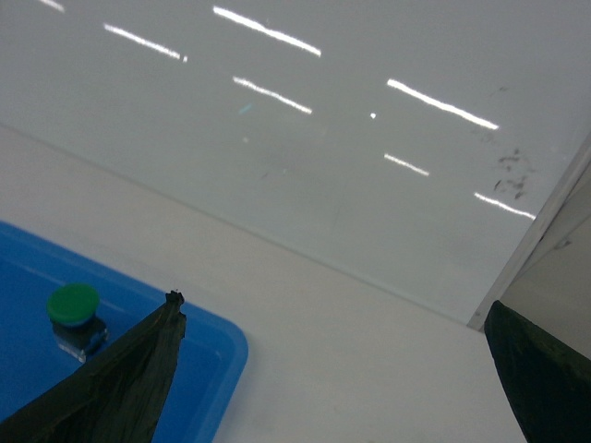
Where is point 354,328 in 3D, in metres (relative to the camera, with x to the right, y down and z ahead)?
(0.067, 0.124, 0.463)

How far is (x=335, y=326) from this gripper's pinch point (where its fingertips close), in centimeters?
37.0

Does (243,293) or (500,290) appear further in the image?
(500,290)

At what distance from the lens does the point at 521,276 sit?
51.1 cm

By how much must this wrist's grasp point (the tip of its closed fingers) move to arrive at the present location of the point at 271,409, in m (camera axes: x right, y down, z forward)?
(-0.038, 0.155, 0.260)

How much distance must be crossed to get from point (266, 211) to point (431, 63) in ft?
0.935

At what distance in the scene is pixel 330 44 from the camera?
1.473 ft

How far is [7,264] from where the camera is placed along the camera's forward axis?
382 millimetres

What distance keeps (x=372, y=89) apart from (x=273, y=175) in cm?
17.0

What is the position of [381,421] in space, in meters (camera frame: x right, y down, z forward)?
(0.086, 0.203, 0.387)

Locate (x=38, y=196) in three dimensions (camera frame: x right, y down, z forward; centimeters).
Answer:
(-33.2, -4.2, 46.3)

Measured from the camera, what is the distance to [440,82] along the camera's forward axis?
447 millimetres

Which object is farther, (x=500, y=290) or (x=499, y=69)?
(x=500, y=290)

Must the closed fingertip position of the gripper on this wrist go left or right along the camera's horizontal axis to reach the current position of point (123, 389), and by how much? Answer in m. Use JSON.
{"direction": "left", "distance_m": 0.043}

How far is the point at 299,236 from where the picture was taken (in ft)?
1.741

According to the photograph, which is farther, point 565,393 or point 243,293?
point 243,293

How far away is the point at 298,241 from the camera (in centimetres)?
53.2

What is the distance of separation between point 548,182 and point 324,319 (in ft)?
1.100

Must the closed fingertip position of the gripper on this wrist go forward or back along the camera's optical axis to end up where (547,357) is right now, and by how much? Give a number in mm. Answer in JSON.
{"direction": "back", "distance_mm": 24}

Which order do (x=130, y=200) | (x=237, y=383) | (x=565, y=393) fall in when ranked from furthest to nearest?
1. (x=130, y=200)
2. (x=237, y=383)
3. (x=565, y=393)

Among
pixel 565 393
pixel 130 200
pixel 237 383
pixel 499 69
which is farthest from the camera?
pixel 130 200

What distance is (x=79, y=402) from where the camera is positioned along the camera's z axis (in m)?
0.063

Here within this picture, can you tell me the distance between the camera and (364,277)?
1.752 feet

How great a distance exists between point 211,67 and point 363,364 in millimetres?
417

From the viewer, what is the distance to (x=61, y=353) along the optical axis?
336 millimetres

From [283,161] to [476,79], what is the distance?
0.847ft

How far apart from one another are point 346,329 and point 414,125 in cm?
27.1
